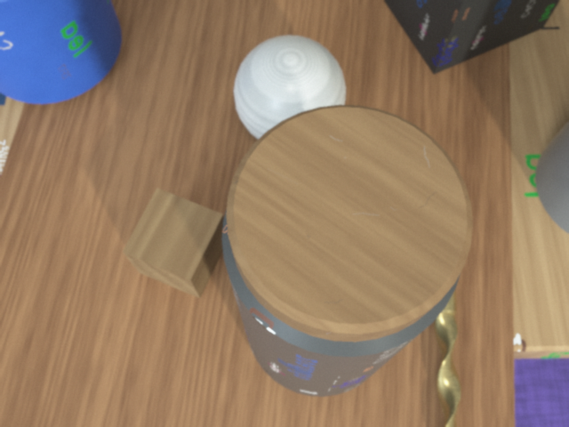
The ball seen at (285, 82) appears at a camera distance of 11.0 inches.
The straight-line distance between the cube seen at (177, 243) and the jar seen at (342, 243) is 5.4 inches.
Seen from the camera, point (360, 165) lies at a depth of 6.3 inches.
